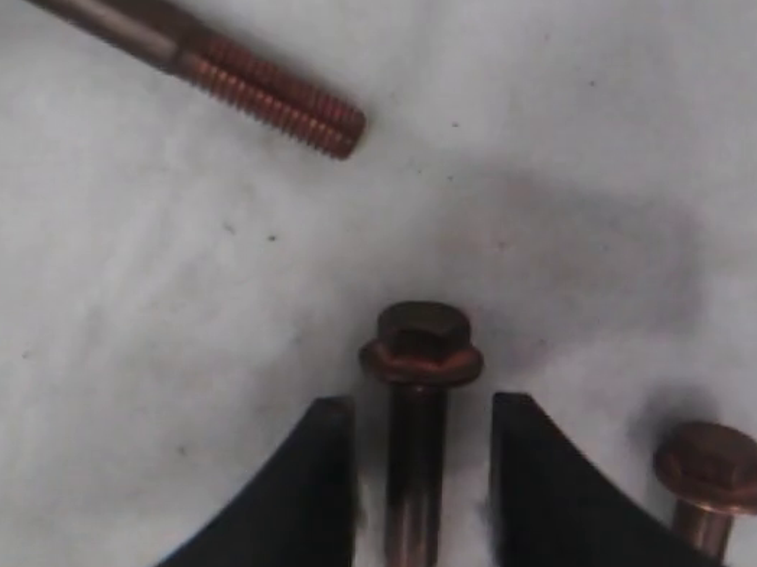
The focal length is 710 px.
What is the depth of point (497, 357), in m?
0.132
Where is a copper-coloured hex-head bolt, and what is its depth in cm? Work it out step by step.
Pixel: (711, 465)
Endpoints: (674, 520), (751, 438)
Size in pixels = √((751 − 674)² + (520 − 438)²) = 112 px
Real size ≈ 2.1 cm
Depth = focal length × real size ÷ size in pixels = 710 × 2.1 ÷ 112 = 13.3 cm
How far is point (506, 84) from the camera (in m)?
0.123
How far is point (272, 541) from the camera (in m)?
0.075
